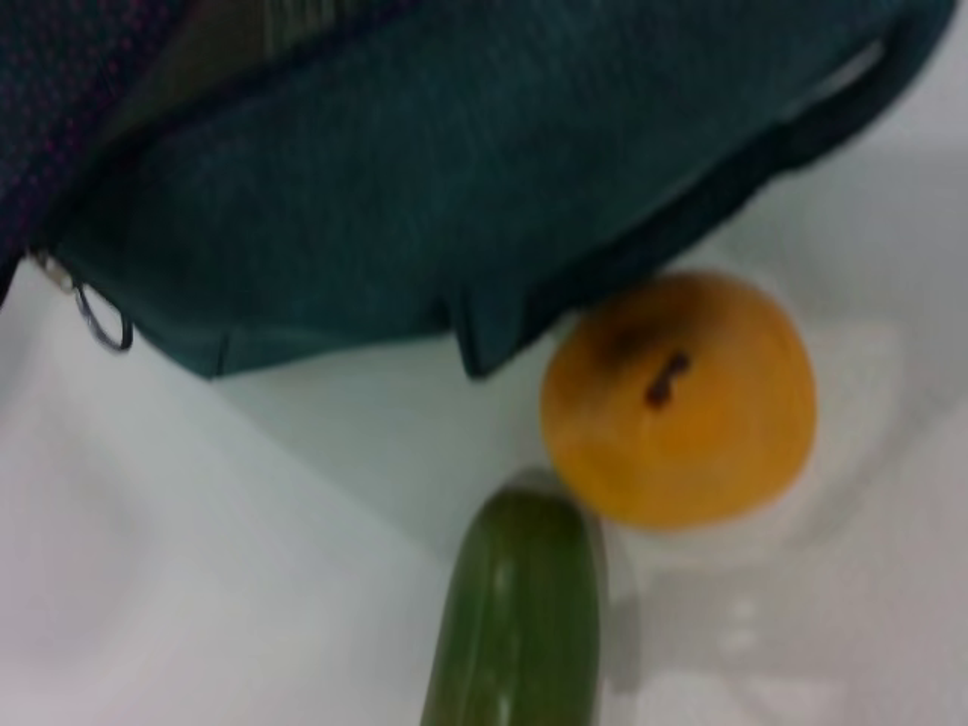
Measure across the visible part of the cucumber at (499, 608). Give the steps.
Actual size ≈ 4.5 cm
Opposite edges: (444, 604), (600, 617)
Apparent size = √((600 - 444)² + (617 - 604)²) = 157 px
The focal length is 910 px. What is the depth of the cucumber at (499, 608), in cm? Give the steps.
Depth = focal length × actual size / apparent size = 910 × 4.5 / 157 = 26.1 cm
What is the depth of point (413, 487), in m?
0.313
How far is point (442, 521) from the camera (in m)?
0.310
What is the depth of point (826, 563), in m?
0.297
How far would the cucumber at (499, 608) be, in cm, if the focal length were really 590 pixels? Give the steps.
Depth = focal length × actual size / apparent size = 590 × 4.5 / 157 = 16.9 cm
